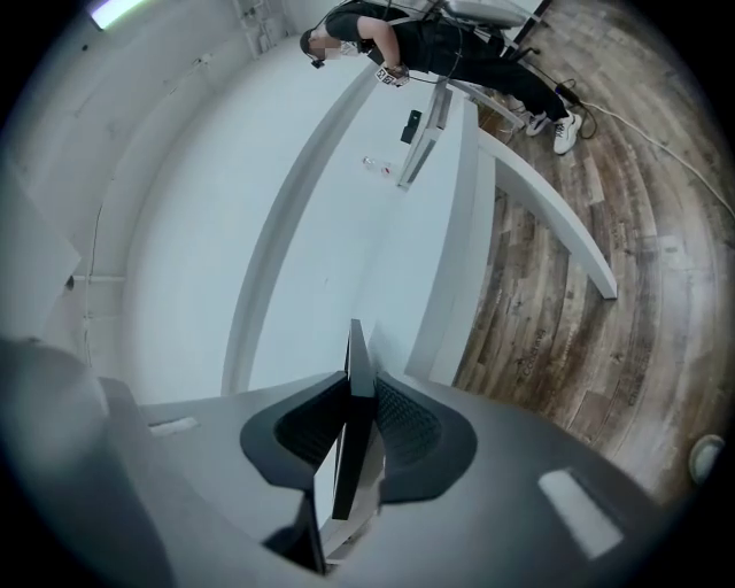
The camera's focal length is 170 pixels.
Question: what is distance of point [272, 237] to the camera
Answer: It's about 1.083m away.

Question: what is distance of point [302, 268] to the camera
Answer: It's about 1.114m away.

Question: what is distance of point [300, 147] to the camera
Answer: It's about 0.965m away.

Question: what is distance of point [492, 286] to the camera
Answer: It's about 0.898m away.

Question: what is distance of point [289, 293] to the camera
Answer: It's about 1.109m away.

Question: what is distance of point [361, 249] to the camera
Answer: It's about 1.146m away.

